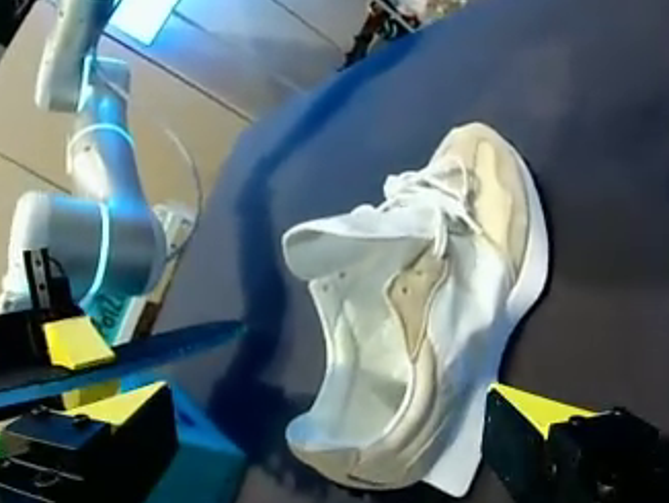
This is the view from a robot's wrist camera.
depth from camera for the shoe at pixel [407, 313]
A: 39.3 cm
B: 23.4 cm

B

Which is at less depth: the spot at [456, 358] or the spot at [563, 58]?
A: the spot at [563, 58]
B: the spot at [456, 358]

B

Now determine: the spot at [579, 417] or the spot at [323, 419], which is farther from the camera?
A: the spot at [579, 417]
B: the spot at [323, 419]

B

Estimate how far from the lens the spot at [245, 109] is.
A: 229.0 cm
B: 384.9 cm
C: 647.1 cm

A

